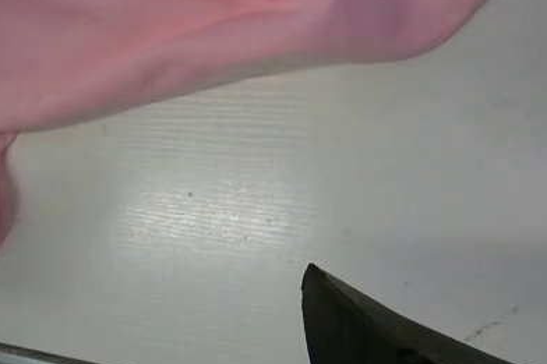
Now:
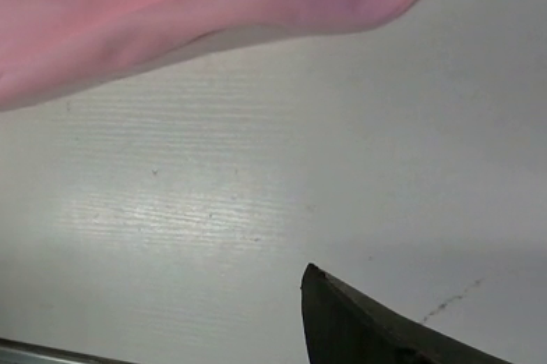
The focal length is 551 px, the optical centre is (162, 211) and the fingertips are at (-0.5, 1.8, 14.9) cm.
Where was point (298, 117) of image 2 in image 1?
[336, 142]
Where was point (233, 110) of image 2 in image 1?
[270, 134]
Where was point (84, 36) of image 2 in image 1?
[122, 62]
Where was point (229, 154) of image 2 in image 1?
[265, 177]
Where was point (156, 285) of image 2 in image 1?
[190, 303]
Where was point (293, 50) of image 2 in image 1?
[333, 77]
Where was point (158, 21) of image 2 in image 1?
[197, 48]
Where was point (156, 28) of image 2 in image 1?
[195, 55]
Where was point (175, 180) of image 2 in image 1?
[210, 202]
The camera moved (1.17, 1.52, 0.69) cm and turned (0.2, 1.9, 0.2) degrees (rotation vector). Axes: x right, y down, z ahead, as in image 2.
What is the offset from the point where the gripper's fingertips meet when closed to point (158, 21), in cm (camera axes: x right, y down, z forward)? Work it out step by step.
Match in image 1: (197, 48)
Lens distortion: small
Without the rotation = (197, 48) rotated by (-0.2, -1.9, -0.2) degrees = (178, 50)
Shift in y = 50 − 21 = 29 px
Pixels from centre = 50 − 211 = -161 px
Depth = (focal length × move down − pixels from centre × move ahead) ÷ shift = (551 × 1.52 − (-161) × 0.69) ÷ 29 = (837.52 − (-111.09)) ÷ 29 = 948.61 ÷ 29 = 32.7 cm
Right of the camera = (x − centre x) × depth ÷ focal length = (158 − 162) × 32.7 ÷ 551 = -0.2 cm
Down from the camera = (y − centre y) × depth ÷ focal length = (21 − 211) × 32.7 ÷ 551 = -11.3 cm
From the fingertips = (right, down, depth) − fingertips = (-0.2, -11.3, 32.7) − (-0.5, 1.8, 14.9) = (0.3, -13.1, 17.8) cm
If I closed now, would that point be between the fingertips? no
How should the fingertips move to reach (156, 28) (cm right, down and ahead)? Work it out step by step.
Match in image 1: (195, 55)
Lens distortion: small
Without the rotation = (195, 55) rotated by (-0.2, -1.9, -0.2) degrees = (176, 57)
Shift in y = 57 − 28 = 29 px
Pixels from centre = 57 − 211 = -154 px
Depth = (focal length × move down − pixels from centre × move ahead) ÷ shift = (551 × 1.52 − (-154) × 0.69) ÷ 29 = (837.52 − (-106.26)) ÷ 29 = 943.78 ÷ 29 = 32.5 cm
Right of the camera = (x − centre x) × depth ÷ focal length = (156 − 162) × 32.5 ÷ 551 = -0.4 cm
Down from the camera = (y − centre y) × depth ÷ focal length = (28 − 211) × 32.5 ÷ 551 = -10.8 cm
From the fingertips = (right, down, depth) − fingertips = (-0.4, -10.8, 32.5) − (-0.5, 1.8, 14.9) = (0.1, -12.6, 17.6) cm
If I closed now, would that point be between the fingertips? no
